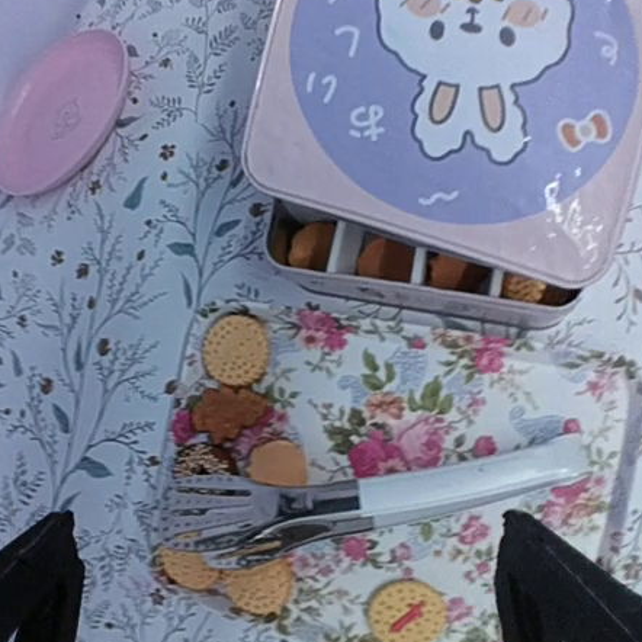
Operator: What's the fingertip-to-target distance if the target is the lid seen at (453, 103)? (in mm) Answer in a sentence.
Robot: From the fingertips, the distance to the lid seen at (453, 103) comes to 190 millimetres.
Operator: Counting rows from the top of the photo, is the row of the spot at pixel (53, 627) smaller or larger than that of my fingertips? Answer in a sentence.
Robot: The row number is larger for the spot at pixel (53, 627).
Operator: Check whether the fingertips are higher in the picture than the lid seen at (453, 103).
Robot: No.
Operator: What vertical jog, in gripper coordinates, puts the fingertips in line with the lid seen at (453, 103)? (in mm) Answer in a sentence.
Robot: For the arm to point straight at the lid seen at (453, 103), its up/down shift in the end effector's frame is 78 millimetres up.
